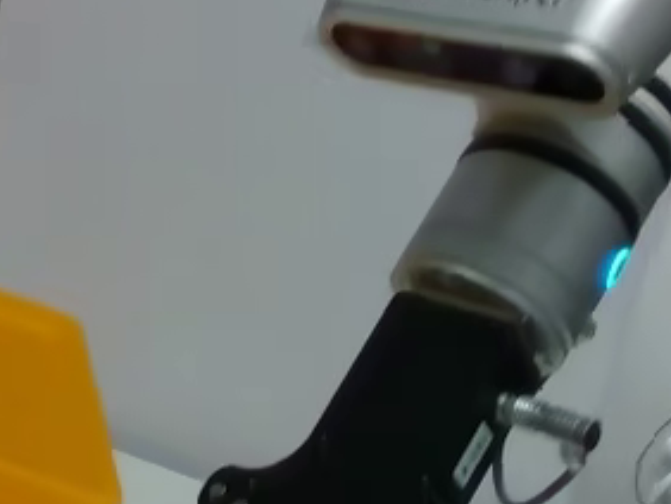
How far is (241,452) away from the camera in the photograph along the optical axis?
0.863 meters

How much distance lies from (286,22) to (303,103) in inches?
1.83

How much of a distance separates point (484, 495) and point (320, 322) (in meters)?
0.138

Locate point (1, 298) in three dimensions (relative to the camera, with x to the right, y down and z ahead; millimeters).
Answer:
(-123, 17, 526)

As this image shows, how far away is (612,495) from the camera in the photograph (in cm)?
253.6

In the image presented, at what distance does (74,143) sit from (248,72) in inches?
4.46

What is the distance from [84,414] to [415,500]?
0.176 m

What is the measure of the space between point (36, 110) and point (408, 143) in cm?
22.2

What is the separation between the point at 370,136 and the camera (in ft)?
2.748

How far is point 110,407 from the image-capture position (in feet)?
2.864

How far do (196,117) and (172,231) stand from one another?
0.225 ft

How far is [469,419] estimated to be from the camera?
1.299ft

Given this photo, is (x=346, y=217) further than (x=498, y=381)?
Yes

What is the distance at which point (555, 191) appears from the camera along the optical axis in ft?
1.341

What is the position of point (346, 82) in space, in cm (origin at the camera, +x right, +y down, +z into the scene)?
(0.5, -9.6, 83.6)

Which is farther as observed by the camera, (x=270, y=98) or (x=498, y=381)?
(x=270, y=98)

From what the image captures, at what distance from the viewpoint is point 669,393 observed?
8.217 ft

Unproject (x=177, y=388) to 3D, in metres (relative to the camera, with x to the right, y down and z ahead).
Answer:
(-0.095, 0.082, 0.865)

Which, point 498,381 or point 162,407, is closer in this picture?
point 498,381

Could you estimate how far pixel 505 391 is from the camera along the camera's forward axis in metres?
0.404

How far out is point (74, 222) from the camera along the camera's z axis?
86.6 cm
